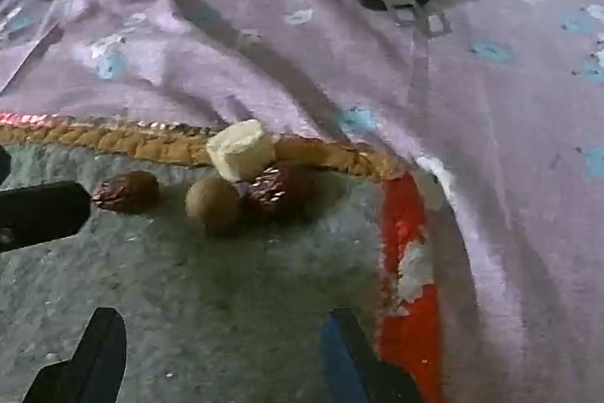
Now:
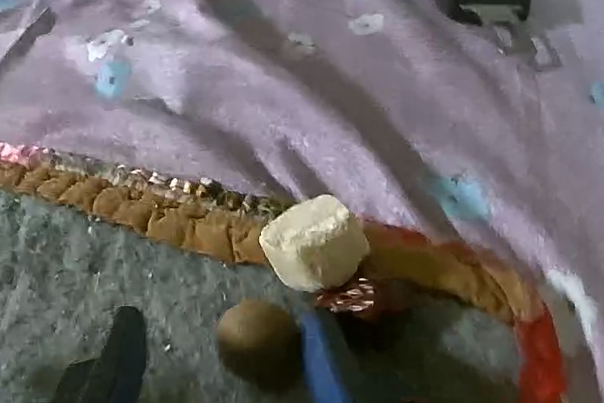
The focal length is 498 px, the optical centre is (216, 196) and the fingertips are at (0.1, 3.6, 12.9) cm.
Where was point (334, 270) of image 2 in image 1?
[247, 168]
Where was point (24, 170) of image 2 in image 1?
[48, 129]
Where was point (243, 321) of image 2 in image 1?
[202, 192]
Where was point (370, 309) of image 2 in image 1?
[278, 185]
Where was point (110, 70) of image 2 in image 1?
[109, 62]
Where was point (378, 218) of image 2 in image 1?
[292, 133]
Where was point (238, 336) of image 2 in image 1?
[198, 202]
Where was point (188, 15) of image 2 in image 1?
[166, 20]
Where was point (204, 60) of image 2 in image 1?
[177, 48]
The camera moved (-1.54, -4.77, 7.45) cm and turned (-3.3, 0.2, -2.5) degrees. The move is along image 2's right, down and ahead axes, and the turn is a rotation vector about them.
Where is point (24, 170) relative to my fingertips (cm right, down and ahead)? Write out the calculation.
Same point in image 1: (48, 129)
Lens distortion: small
Without the rotation = (48, 129) rotated by (3.3, -0.2, 2.5) degrees = (48, 92)
Shift in y = 92 - 170 = -78 px
Pixels from centre = 92 - 196 = -104 px
Depth = (focal length * move down - pixels from centre * move ahead) / shift = (498 * (-4.77) - (-104) * 7.45) / (-78) = (-2375.46 - (-774.8)) / (-78) = -1600.66 / (-78) = 20.5 cm
Right of the camera ≈ -8.3 cm
Down from the camera ≈ -1.1 cm
From the fingertips = (right, down, depth) - fingertips = (-8.3, -1.1, 20.5) - (0.1, 3.6, 12.9) = (-8.4, -4.7, 7.6) cm
Between the fingers? no
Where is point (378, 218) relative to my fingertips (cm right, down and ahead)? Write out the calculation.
Same point in image 1: (292, 133)
Lens distortion: small
Without the rotation = (292, 133) rotated by (3.3, -0.2, 2.5) degrees = (294, 107)
Shift in y = 107 - 218 = -111 px
Pixels from centre = 107 - 196 = -89 px
Depth = (focal length * move down - pixels from centre * move ahead) / shift = (498 * (-4.77) - (-89) * 7.45) / (-111) = (-2375.46 - (-663.05)) / (-111) = -1712.41 / (-111) = 15.4 cm
Right of the camera ≈ 5.3 cm
Down from the camera ≈ 0.7 cm
From the fingertips = (right, down, depth) - fingertips = (5.3, 0.7, 15.4) - (0.1, 3.6, 12.9) = (5.2, -2.9, 2.5) cm
Between the fingers? no
